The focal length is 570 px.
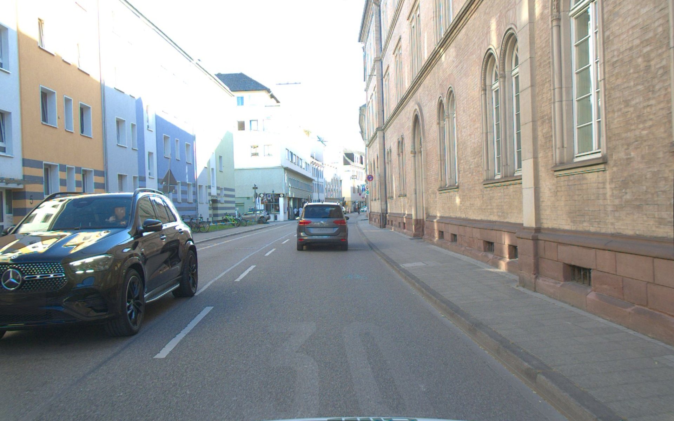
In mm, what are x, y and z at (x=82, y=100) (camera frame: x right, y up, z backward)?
(-11497, 4503, -25088)

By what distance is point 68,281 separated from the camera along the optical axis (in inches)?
233

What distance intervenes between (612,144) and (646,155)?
74 cm

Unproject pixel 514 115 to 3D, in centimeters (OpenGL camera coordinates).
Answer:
(350, 179, -1154)

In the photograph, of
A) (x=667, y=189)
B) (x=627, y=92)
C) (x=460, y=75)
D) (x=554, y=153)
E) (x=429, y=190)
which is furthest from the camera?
(x=429, y=190)

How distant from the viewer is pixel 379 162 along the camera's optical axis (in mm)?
35582

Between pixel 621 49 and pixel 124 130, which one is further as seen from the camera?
pixel 124 130

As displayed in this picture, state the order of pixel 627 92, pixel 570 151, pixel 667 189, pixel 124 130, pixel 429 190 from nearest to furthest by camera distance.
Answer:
pixel 667 189, pixel 627 92, pixel 570 151, pixel 429 190, pixel 124 130

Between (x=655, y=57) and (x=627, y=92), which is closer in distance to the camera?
(x=655, y=57)

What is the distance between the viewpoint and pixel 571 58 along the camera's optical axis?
7.66 metres

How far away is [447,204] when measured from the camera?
17536 mm

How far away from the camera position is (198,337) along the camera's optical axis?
261 inches

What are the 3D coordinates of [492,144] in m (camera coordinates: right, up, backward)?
(3.42, 1.36, -12.91)

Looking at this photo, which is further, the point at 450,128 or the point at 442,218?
the point at 442,218

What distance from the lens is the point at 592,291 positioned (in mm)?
7093

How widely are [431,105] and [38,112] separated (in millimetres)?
14526

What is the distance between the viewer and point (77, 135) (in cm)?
2449

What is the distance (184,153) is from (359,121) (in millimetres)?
42999

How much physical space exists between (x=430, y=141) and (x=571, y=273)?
12.7m

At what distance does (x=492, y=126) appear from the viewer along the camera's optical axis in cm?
1294

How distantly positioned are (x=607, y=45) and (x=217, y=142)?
45310 millimetres

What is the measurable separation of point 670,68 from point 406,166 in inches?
824

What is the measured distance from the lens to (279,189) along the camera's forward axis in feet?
229
